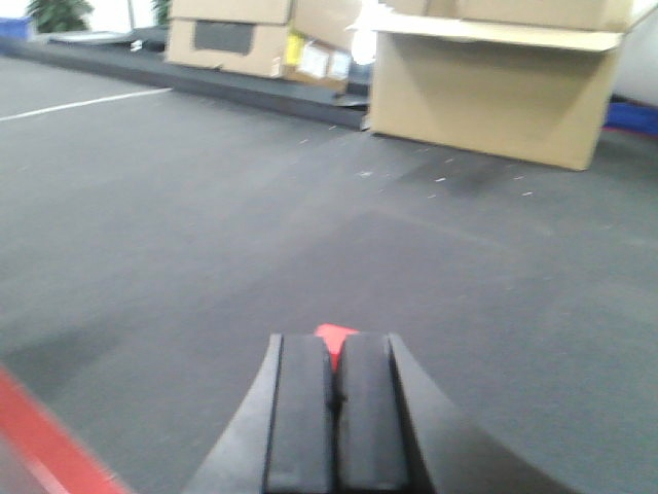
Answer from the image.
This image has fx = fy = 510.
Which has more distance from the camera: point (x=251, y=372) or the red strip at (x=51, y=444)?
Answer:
It would be point (x=251, y=372).
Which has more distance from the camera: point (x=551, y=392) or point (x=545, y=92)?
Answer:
It would be point (x=545, y=92).
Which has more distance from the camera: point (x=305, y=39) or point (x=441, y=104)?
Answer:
It would be point (x=305, y=39).
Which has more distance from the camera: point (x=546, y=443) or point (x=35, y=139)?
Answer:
It would be point (x=35, y=139).
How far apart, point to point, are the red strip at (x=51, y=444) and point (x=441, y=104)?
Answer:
The distance is about 86.1 centimeters.
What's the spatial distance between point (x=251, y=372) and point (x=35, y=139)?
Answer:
approx 84.4 centimeters
